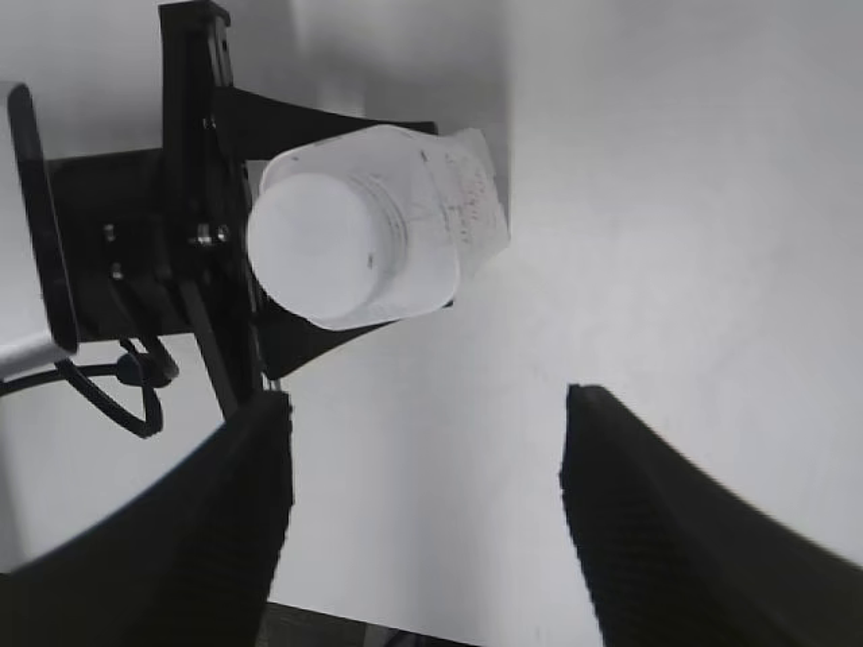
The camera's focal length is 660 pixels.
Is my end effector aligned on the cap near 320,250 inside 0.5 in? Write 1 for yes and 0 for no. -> 0
